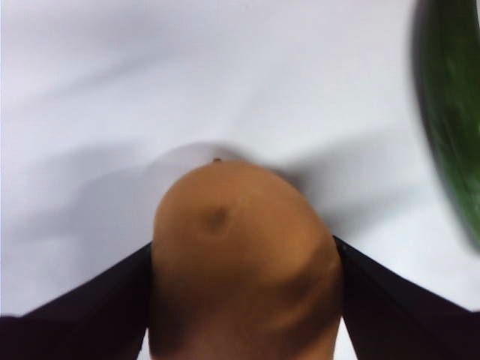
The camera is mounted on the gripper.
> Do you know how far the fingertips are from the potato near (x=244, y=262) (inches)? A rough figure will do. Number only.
2
